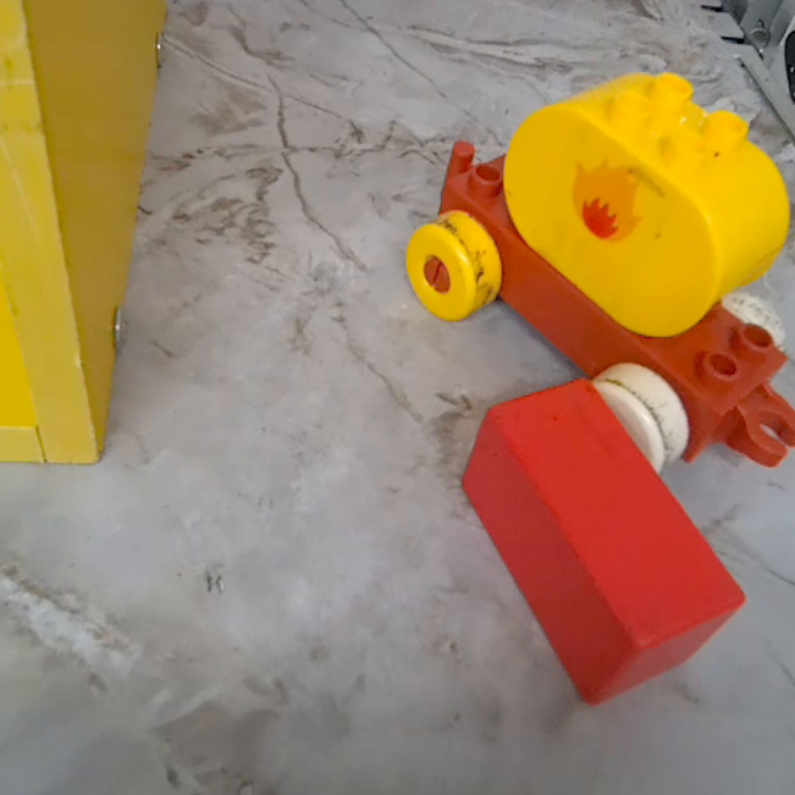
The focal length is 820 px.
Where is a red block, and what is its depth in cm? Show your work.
Location: (625, 584)
Opposite edges: (514, 578), (667, 488)
Span in the image = √((667 − 514)² + (578 − 488)²) = 178 px
Real span ≈ 3.7 cm
Distance = focal length × real span ÷ span in the image = 820 × 3.7 ÷ 178 = 17.0 cm
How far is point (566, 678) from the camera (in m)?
0.178
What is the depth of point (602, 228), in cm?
19.7
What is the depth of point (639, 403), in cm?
19.1
